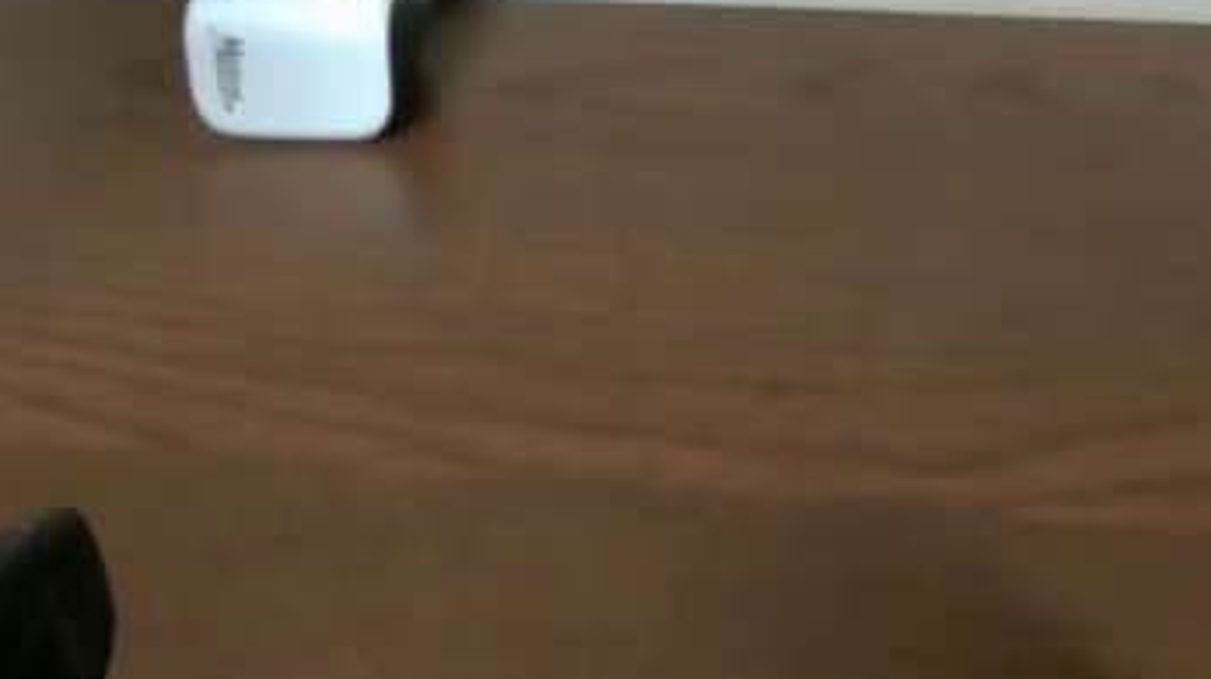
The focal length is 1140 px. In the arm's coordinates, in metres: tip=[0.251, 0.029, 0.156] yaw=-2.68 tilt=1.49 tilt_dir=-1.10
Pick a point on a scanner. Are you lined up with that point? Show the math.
Scanner: at (306, 1)
Where the gripper would land if lowered straight down: below the picture
Error right in the picture ≈ -0.148 m
Error up in the picture ≈ 0.372 m
Picture right, in the arm's axes = (cos(yaw), sin(yaw)) = (cos(-2.68), sin(-2.68)) = (-0.895, -0.445)
Picture up, in the arm's axes = (-sin(yaw), cos(yaw)) = (0.445, -0.895)
Move = error right × picture right + error up × picture up = -0.148 × (-0.895, -0.445) + 0.372 × (0.445, -0.895) = (0.298, -0.267) m
Target = tip + move = (0.251, 0.029) + (0.298, -0.267) = (0.549, -0.238) m
Distance to move = √(0.298² + (-0.267)²) = 0.400 m
Lined up (within 0.02 m)? 0.400 ≥ 0.02, so no
